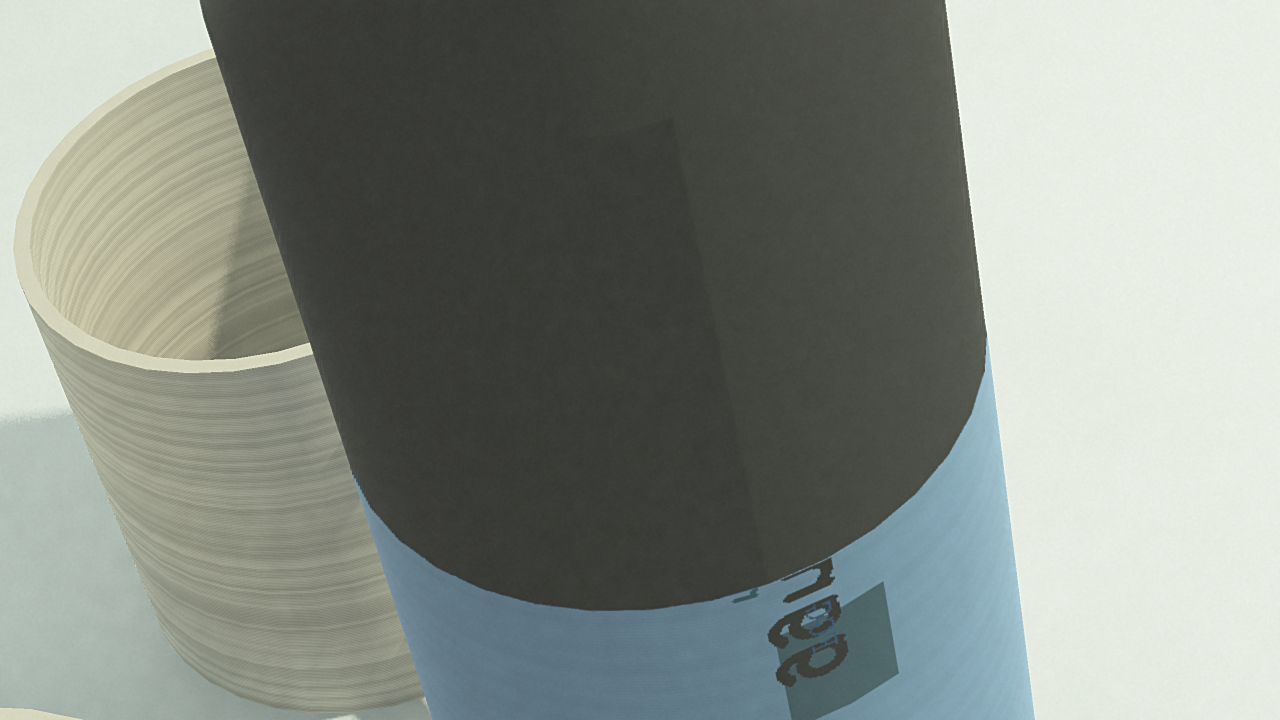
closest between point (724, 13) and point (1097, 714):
Point (724, 13).
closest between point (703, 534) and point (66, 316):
Point (703, 534).
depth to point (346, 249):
37.6 cm.
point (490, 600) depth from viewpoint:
41.2 cm.
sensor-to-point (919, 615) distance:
42.5 cm.
